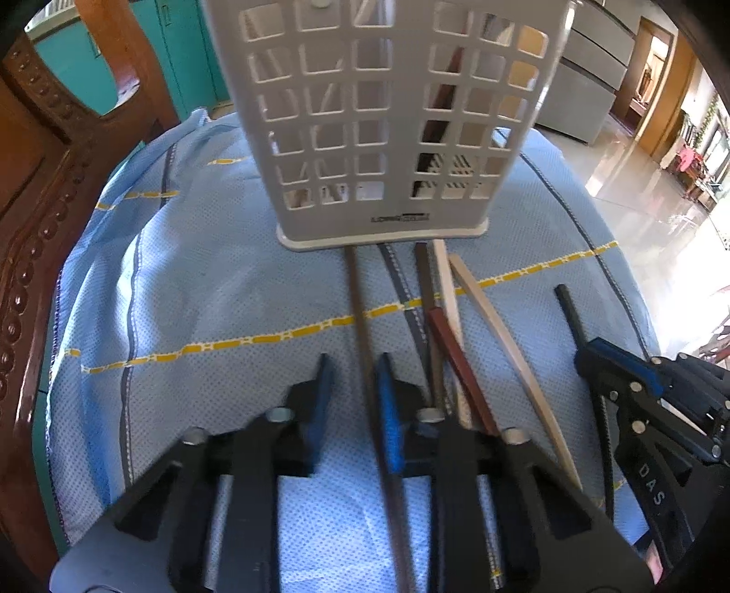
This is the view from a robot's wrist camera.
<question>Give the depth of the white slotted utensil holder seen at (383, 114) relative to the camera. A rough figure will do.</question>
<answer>9cm</answer>
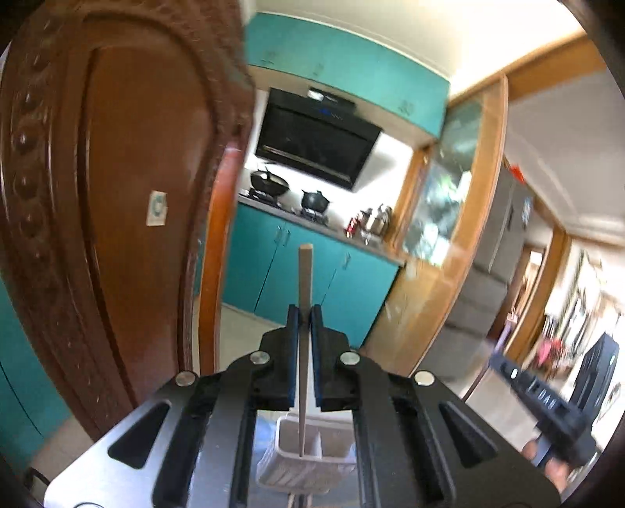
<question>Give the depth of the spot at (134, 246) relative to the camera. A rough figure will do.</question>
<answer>12cm</answer>
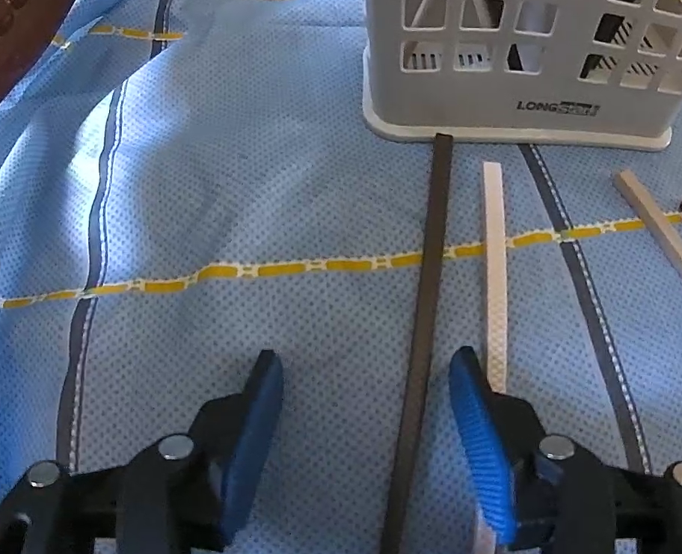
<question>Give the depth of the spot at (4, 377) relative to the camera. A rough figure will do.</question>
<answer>12cm</answer>
